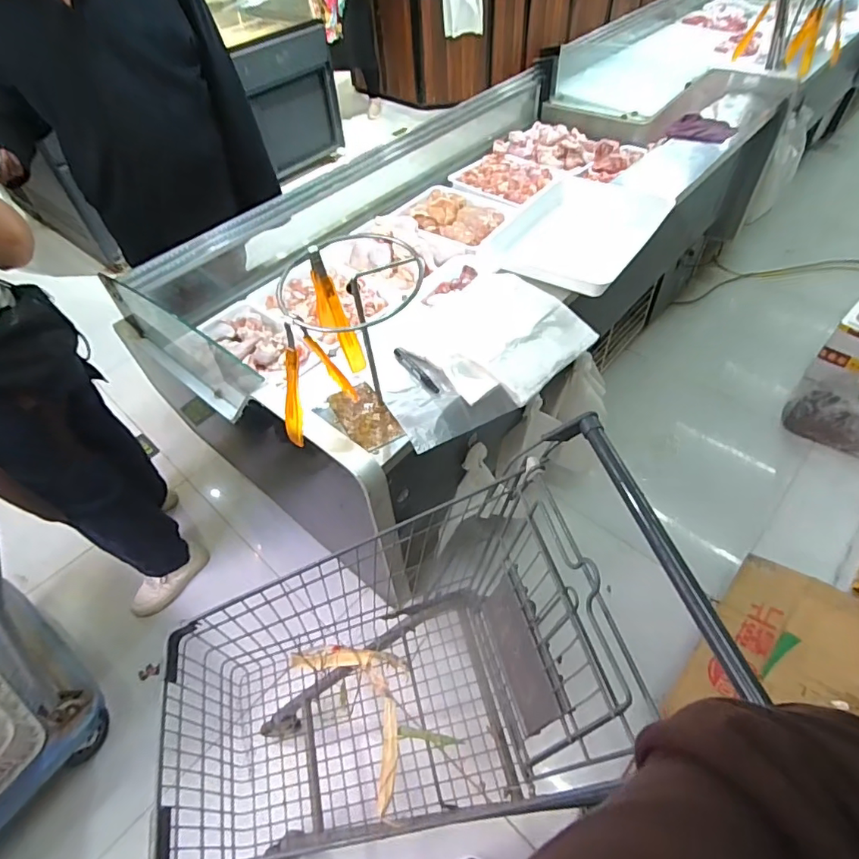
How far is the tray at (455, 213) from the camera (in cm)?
174.5
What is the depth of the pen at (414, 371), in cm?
92.2
